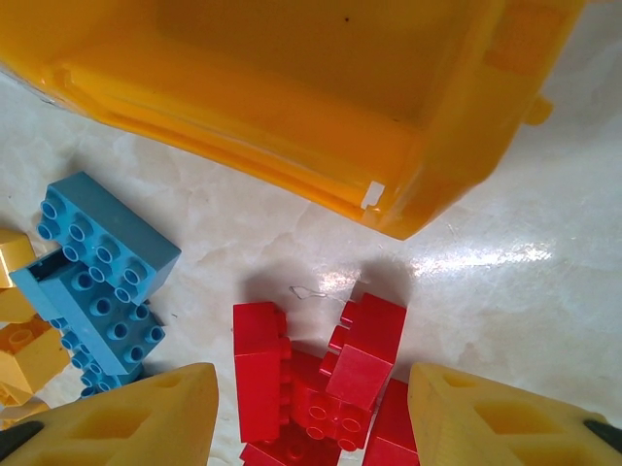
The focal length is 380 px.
[request] Which side of the frame should the arm head for if it wants to avoid the blue lego at <29, 277>: right or left?
[reply] right
[request] To blur out the blue lego at <29, 277> for privacy, which half of the image can stay sharp, left or right?
[reply] right
